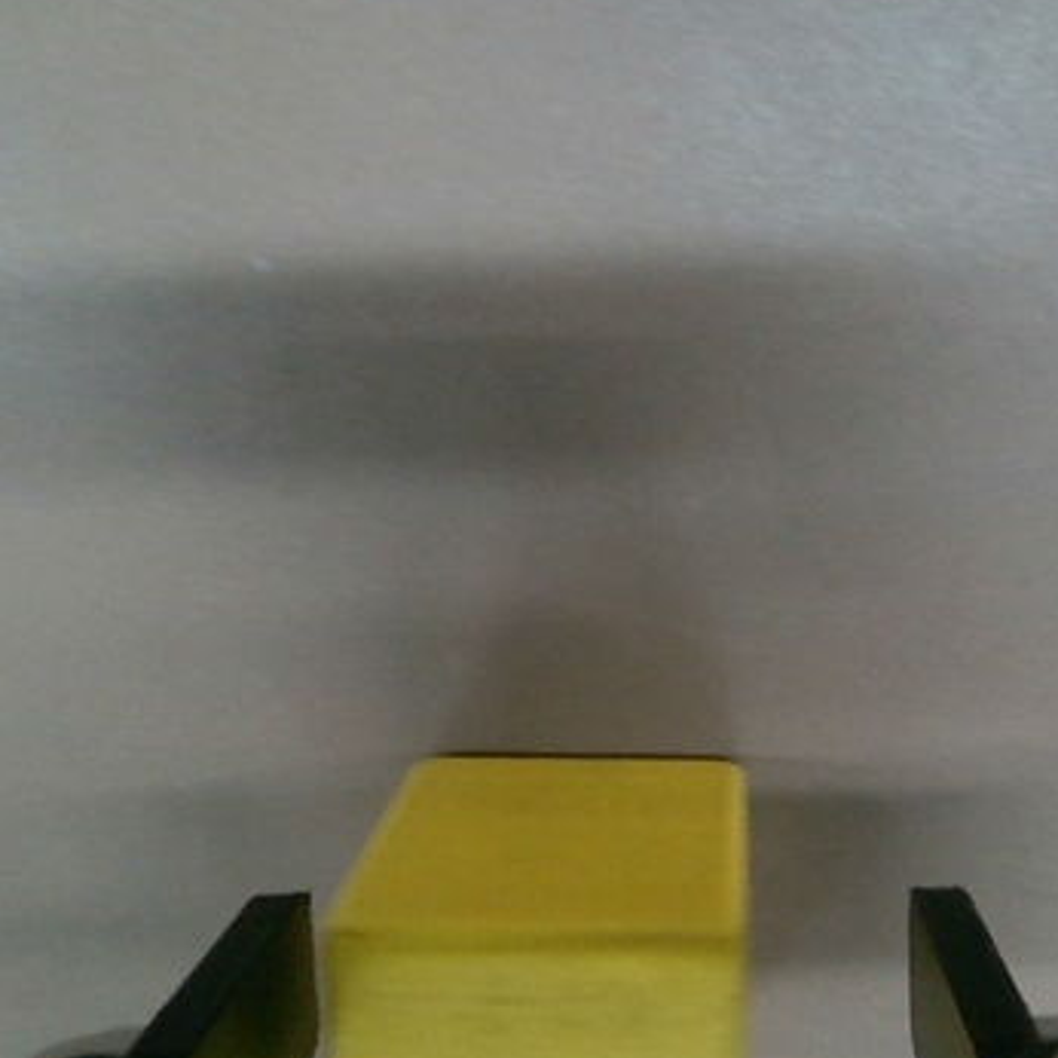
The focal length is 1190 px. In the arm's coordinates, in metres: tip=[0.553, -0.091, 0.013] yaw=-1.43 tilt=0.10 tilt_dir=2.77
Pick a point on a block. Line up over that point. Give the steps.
Block: pixel (536, 949)
Going straight down, the gripper lands at: (611, 927)
Offset right in the image ≈ -0.005 m
Offset up in the image ≈ 0.013 m
Image right, in the arm's axes = (cos(yaw), sin(yaw)) = (cos(-1.43), sin(-1.43)) = (0.140, -0.990)
Image up, in the arm's axes = (-sin(yaw), cos(yaw)) = (0.990, 0.140)
Move = offset right × image right + offset up × image up = -0.005 × (0.140, -0.990) + 0.013 × (0.990, 0.140) = (0.012, 0.007) m
New position = tip + move = (0.553, -0.091) + (0.012, 0.007) = (0.565, -0.084) m
Distance to move = √(0.012² + 0.007²) = 0.014 m
Lined up before the move (within 0.02 m)? 0.014 < 0.02, so yes
